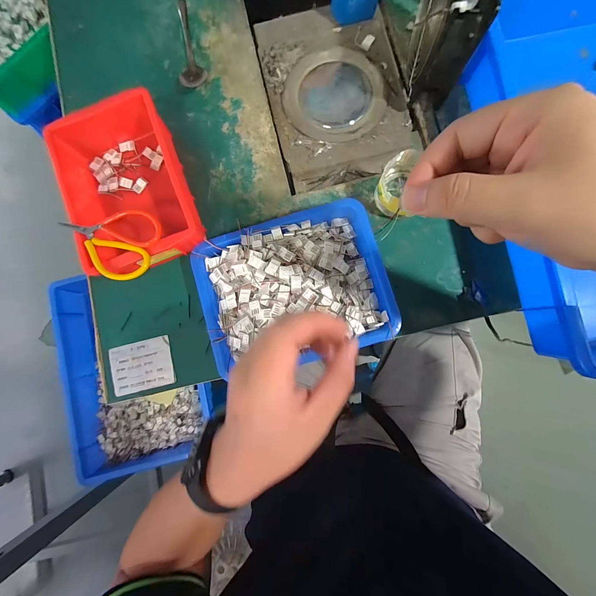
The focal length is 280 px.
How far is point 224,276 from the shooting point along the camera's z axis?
330 mm

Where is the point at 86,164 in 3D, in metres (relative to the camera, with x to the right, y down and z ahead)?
(-0.273, -0.172, 0.359)

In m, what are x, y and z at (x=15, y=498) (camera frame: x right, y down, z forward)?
(-0.894, 0.635, 0.880)

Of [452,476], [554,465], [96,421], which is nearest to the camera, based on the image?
[452,476]

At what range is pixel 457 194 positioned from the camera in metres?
0.142

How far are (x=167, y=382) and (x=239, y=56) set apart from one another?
445mm

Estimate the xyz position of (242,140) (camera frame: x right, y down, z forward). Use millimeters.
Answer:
(-75, -210, 372)

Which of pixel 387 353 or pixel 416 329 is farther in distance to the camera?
pixel 387 353

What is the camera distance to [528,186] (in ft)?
0.428

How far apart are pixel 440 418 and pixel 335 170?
43.7cm

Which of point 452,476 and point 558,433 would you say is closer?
point 452,476

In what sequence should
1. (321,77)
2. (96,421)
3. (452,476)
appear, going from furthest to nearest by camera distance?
(96,421) → (452,476) → (321,77)

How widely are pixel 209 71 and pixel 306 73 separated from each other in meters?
0.132

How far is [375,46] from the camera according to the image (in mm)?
379

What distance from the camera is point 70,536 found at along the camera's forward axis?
2.886ft

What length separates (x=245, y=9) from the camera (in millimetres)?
389

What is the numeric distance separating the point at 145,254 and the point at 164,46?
0.315 metres

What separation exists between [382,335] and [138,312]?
0.300m

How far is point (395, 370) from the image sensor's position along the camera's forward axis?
56.0 cm

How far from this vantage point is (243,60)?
1.251ft

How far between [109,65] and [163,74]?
75mm

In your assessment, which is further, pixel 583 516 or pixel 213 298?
pixel 583 516

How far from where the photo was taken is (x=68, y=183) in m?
0.323
